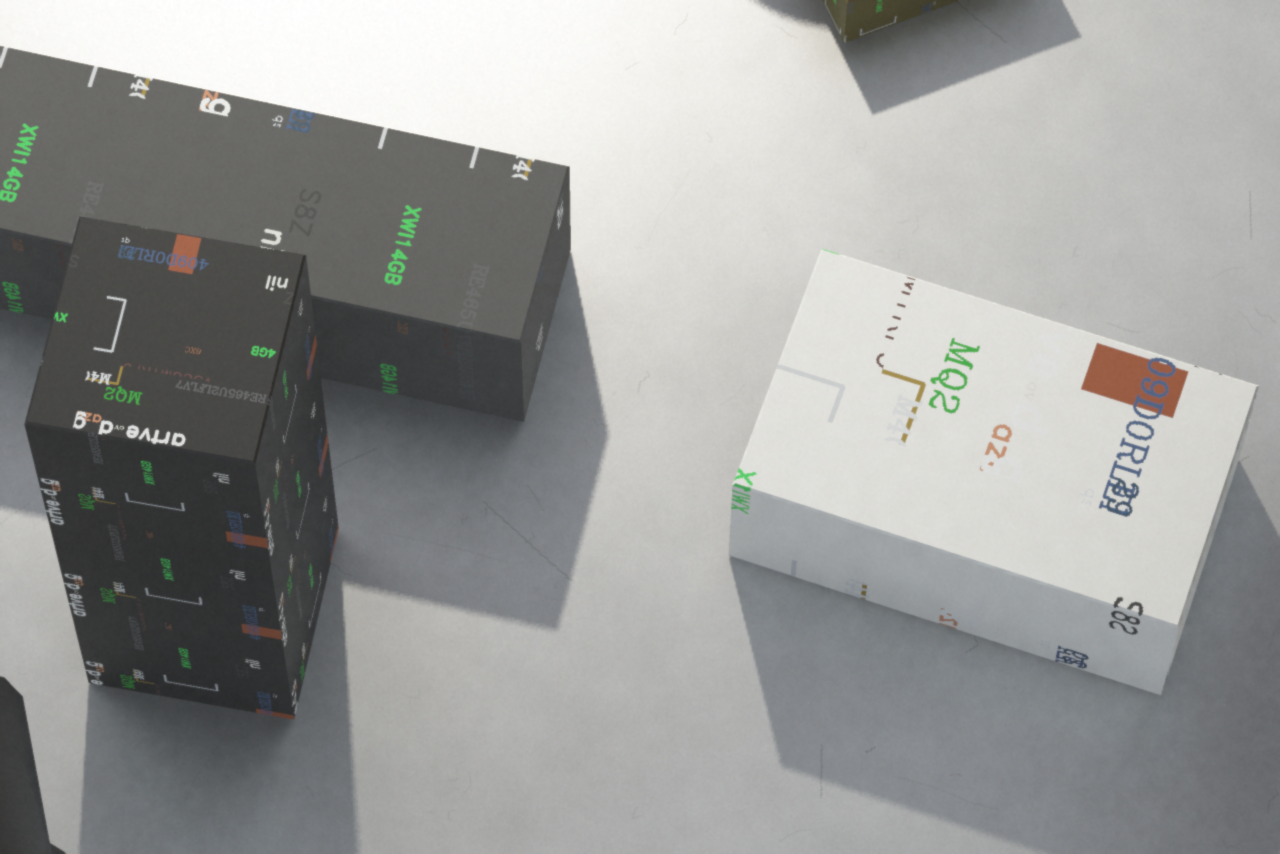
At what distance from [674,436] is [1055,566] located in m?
0.157

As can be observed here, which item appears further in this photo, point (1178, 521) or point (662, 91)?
point (662, 91)

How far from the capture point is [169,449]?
59.42 inches

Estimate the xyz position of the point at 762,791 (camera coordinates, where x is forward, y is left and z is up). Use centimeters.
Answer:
(168.6, -4.1, -12.2)

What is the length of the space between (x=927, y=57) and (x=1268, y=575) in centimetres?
23.1

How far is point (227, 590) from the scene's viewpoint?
5.255 ft

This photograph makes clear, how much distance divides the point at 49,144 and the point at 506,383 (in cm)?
17.6

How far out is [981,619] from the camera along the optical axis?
1696 millimetres

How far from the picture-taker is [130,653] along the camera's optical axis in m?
1.668

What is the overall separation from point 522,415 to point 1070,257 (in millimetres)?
203

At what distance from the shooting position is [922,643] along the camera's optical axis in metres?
1.709

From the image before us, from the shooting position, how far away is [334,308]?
5.562 feet

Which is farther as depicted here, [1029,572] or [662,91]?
[662,91]

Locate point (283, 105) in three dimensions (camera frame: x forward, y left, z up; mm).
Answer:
(1795, 127, 115)

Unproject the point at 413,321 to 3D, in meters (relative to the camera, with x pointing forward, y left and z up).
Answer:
(1.690, 0.076, 0.035)

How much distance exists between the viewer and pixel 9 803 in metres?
1.504

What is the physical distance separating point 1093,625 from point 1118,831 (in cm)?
7.1

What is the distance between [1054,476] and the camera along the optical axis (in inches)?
65.73

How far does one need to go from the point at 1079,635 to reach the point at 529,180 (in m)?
0.242

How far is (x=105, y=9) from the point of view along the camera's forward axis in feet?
5.942
